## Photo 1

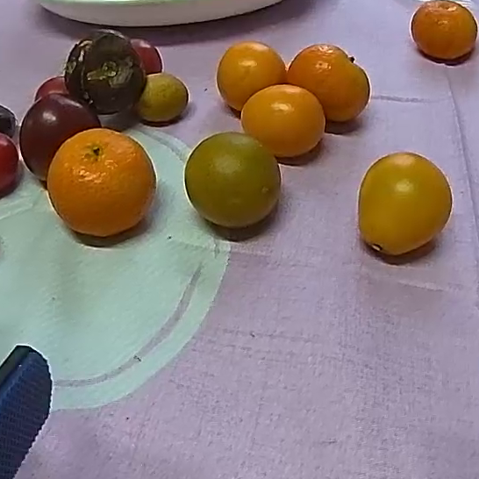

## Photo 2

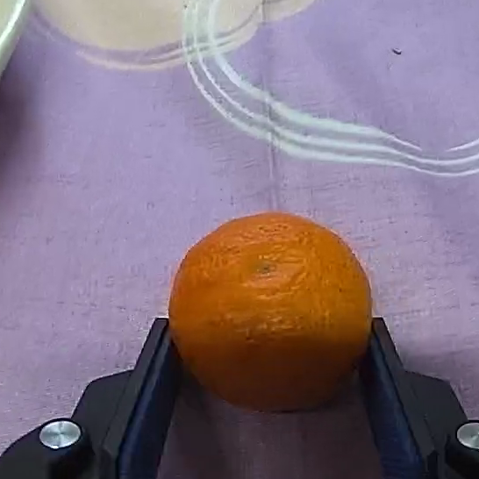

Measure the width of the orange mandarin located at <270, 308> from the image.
4.2 centimetres.
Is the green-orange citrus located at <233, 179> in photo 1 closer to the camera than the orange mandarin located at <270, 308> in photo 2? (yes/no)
No.
